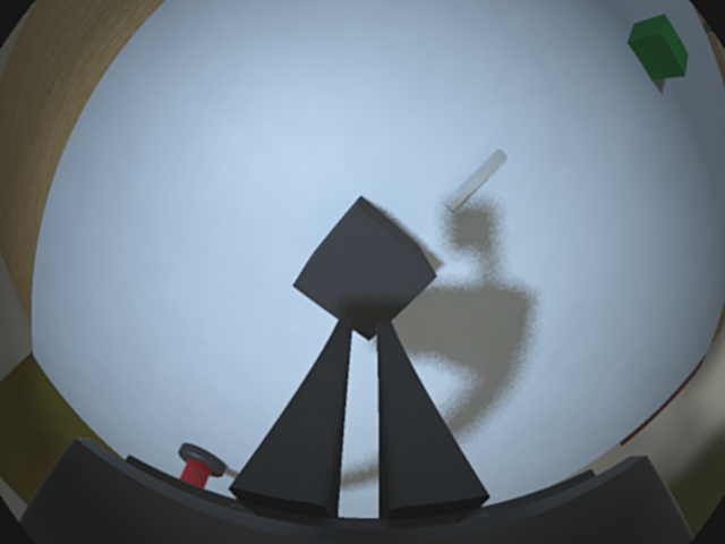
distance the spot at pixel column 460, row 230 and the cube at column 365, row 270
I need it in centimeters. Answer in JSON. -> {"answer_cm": 8.3}
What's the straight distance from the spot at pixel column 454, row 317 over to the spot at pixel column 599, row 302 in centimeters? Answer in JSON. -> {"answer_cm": 16.8}
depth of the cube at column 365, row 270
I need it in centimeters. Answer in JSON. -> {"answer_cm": 12.7}
